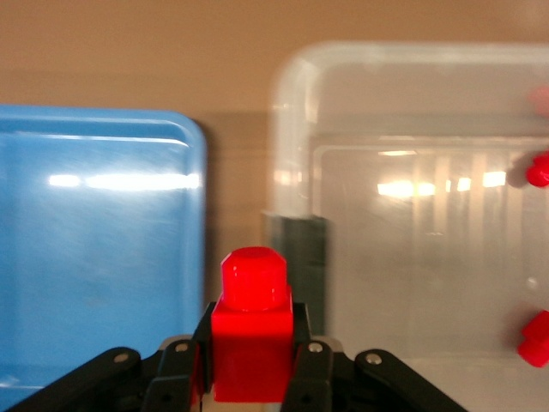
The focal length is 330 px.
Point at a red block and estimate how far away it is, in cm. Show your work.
Location: (252, 330)
Edge pixels: (210, 324), (293, 324)
Size in the image = 293 − 210 = 83 px
Real size ≈ 3.3 cm
Distance from the camera = focal length × real size ÷ size in the image = 330 × 3.3 ÷ 83 = 13.1 cm
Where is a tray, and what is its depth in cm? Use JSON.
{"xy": [86, 257], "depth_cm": 36.5}
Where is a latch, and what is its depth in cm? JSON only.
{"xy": [301, 257], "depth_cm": 19.8}
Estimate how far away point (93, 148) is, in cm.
35.8
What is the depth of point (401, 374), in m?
0.10
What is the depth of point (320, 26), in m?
0.36
